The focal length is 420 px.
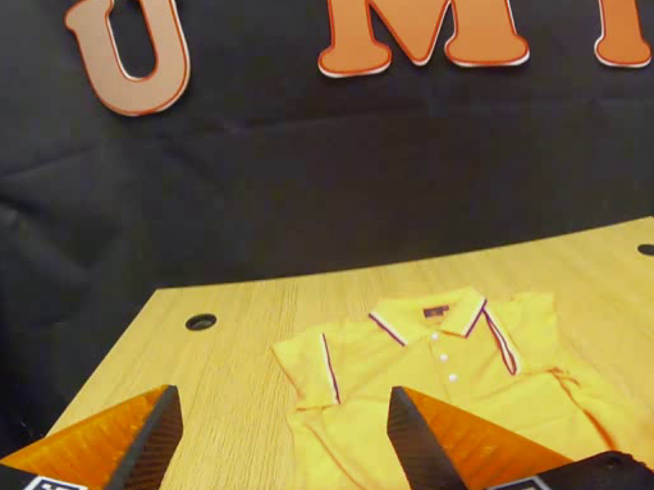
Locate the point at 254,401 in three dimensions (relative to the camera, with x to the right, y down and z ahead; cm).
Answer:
(-8.1, 21.1, 44.7)

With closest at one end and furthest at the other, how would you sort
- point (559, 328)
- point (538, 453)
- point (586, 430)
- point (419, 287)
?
point (538, 453), point (586, 430), point (559, 328), point (419, 287)

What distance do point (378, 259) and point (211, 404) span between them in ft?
1.55

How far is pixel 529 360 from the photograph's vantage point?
42.2cm

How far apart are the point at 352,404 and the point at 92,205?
651 mm

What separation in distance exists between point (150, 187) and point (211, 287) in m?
0.26

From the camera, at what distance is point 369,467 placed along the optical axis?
0.32 meters

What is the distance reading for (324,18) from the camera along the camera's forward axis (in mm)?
572

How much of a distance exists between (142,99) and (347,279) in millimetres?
528

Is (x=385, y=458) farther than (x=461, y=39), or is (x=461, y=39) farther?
(x=461, y=39)

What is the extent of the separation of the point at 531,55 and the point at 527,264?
1.408 ft

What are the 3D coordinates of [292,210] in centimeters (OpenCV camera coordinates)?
(-6.3, -7.2, 74.7)

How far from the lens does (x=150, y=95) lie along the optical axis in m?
0.63

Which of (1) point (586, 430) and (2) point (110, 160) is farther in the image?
(2) point (110, 160)

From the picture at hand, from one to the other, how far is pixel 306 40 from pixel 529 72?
406 mm

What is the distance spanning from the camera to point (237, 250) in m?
0.79

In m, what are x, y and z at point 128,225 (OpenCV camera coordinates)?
(-0.395, -0.039, 0.750)

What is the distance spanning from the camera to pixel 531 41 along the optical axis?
587 millimetres

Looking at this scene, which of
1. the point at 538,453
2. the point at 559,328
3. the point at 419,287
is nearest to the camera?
the point at 538,453

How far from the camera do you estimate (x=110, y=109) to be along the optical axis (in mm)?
633

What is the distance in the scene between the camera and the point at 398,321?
0.56 metres

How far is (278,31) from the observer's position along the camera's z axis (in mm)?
581

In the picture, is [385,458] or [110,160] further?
[110,160]
